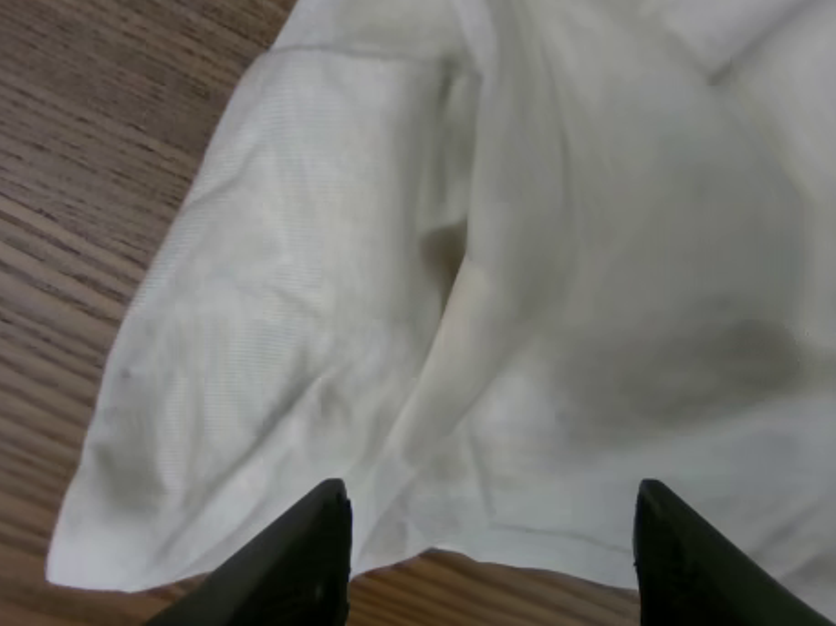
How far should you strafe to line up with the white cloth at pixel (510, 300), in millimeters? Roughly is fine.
Probably 4mm right.
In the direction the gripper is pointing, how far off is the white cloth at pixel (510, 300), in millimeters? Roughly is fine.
About 59mm.
